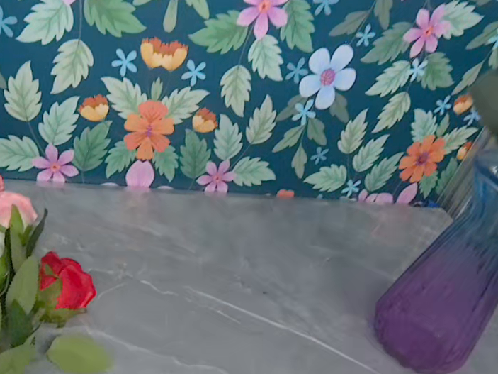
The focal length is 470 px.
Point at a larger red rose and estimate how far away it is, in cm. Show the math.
Pixel: (57, 268)
Edge pixels: (42, 258), (87, 306)
Apparent span = sqrt((87 - 42)**2 + (306 - 258)**2) = 66 px
Actual span ~ 6.0 cm
Depth = focal length * actual span / apparent span = 470 * 6.0 / 66 = 42.7 cm
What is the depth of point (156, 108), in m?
0.65
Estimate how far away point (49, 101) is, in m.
0.60
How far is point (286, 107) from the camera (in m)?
0.70
